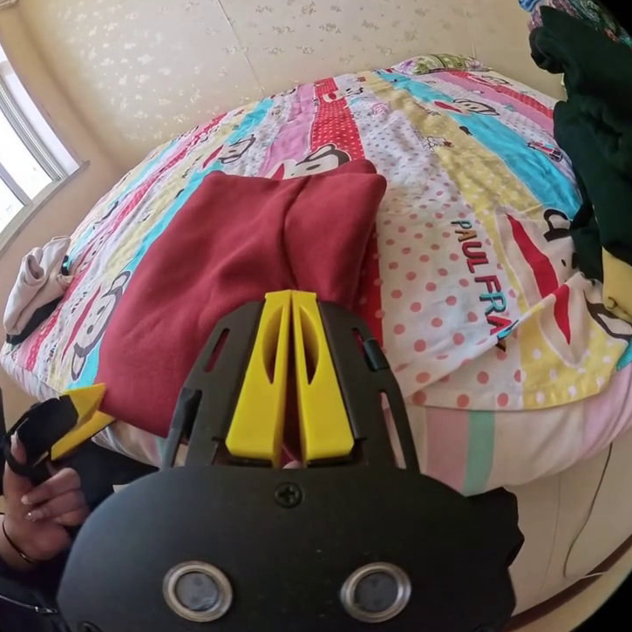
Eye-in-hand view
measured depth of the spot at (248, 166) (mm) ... 504
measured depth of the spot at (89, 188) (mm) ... 1147
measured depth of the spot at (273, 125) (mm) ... 690
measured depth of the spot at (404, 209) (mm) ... 260
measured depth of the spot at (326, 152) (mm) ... 410
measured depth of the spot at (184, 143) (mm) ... 997
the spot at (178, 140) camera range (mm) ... 1140
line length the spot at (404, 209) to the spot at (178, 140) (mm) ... 1632
